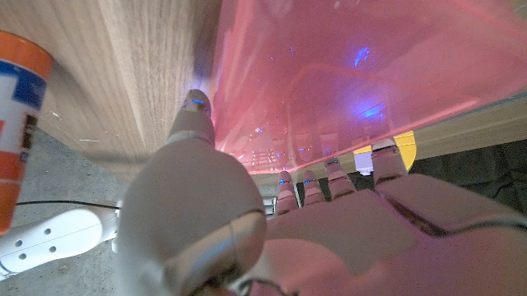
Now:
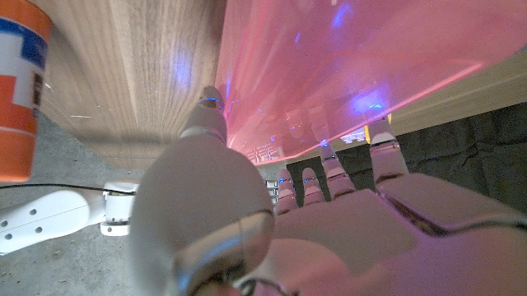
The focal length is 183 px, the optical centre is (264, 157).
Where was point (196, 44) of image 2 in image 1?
[201, 78]
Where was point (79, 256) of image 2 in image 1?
[84, 272]
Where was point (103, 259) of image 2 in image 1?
[107, 276]
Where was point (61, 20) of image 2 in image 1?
[63, 57]
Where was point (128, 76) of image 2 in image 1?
[134, 106]
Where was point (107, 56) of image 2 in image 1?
[111, 88]
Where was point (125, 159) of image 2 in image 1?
[135, 176]
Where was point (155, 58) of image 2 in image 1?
[159, 91]
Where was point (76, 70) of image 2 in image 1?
[81, 101]
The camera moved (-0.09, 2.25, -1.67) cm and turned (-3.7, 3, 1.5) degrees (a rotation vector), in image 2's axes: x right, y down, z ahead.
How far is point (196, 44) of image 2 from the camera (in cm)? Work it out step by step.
Match in image 1: (201, 78)
Lens distortion: small, but non-square pixels can throw off triangulation
Depth ≈ 15.6 cm
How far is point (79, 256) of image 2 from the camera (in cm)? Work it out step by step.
Match in image 1: (84, 272)
Lens distortion: small, but non-square pixels can throw off triangulation
Depth ≈ 61.1 cm
